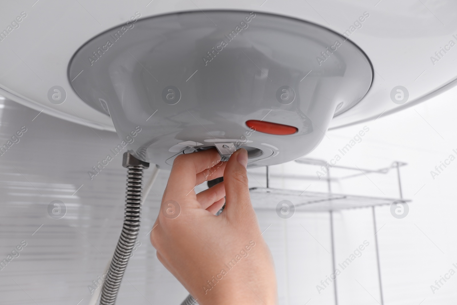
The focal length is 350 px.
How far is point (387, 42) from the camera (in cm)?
20.7
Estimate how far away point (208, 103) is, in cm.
21.3
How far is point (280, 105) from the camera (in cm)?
22.0
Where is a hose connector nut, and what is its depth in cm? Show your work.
Position in the image: (132, 161)
Opposite edges: (122, 158), (148, 166)
Size in pixels = √((148 - 122)² + (166 - 158)²) = 27 px
Real size ≈ 2.8 cm
Depth = focal length × real size / size in pixels = 350 × 2.8 / 27 = 36.3 cm
